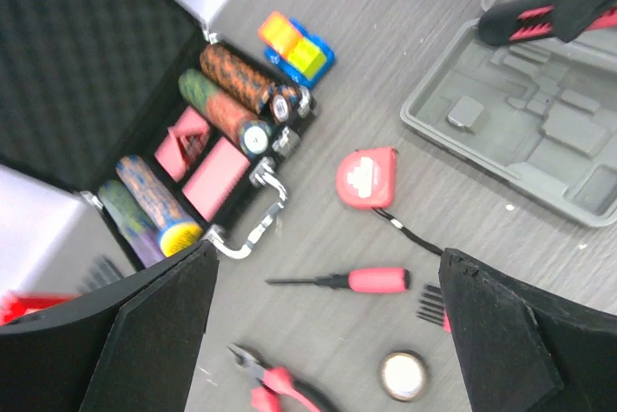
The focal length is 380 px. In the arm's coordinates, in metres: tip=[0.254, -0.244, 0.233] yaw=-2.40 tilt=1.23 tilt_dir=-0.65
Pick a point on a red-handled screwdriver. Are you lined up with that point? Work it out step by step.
Red-handled screwdriver: pixel (369, 280)
Where the gripper would land, going straight down: (439, 298)
Offset right in the image ≈ -0.058 m
Offset up in the image ≈ 0.017 m
Image right, in the arm's axes = (cos(yaw), sin(yaw)) = (cos(-2.40), sin(-2.40)) = (-0.737, -0.675)
Image up, in the arm's axes = (-sin(yaw), cos(yaw)) = (0.675, -0.737)
Move = offset right · image right + offset up · image up = -0.058 · (-0.737, -0.675) + 0.017 · (0.675, -0.737) = (0.054, 0.027) m
New position = tip + move = (0.254, -0.244) + (0.054, 0.027) = (0.308, -0.217) m
Distance to move = √(0.054² + 0.027²) = 0.060 m
Lined up (within 0.02 m)? 0.060 ≥ 0.02, so no
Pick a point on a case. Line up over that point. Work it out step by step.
Case: pixel (568, 115)
Where the gripper would land, going straight down: (439, 298)
Offset right in the image ≈ 0.123 m
Offset up in the image ≈ 0.142 m
Image right, in the arm's axes = (cos(yaw), sin(yaw)) = (cos(-2.40), sin(-2.40)) = (-0.737, -0.675)
Image up, in the arm's axes = (-sin(yaw), cos(yaw)) = (0.675, -0.737)
Move = offset right · image right + offset up · image up = 0.123 · (-0.737, -0.675) + 0.142 · (0.675, -0.737) = (0.005, -0.188) m
New position = tip + move = (0.254, -0.244) + (0.005, -0.188) = (0.259, -0.432) m
Distance to move = √(0.005² + (-0.188)²) = 0.188 m
Lined up already (within 0.02 m)? 0.188 ≥ 0.02, so no
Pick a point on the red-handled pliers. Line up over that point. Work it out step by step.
Red-handled pliers: pixel (272, 380)
Where the gripper would land, going straight down: (439, 298)
Offset right in the image ≈ -0.162 m
Offset up in the image ≈ -0.074 m
Image right, in the arm's axes = (cos(yaw), sin(yaw)) = (cos(-2.40), sin(-2.40)) = (-0.737, -0.675)
Image up, in the arm's axes = (-sin(yaw), cos(yaw)) = (0.675, -0.737)
Move = offset right · image right + offset up · image up = -0.162 · (-0.737, -0.675) + (-0.074) · (0.675, -0.737) = (0.069, 0.164) m
New position = tip + move = (0.254, -0.244) + (0.069, 0.164) = (0.323, -0.080) m
Distance to move = √(0.069² + 0.164²) = 0.178 m
Lined up already (within 0.02 m)? 0.178 ≥ 0.02, so no
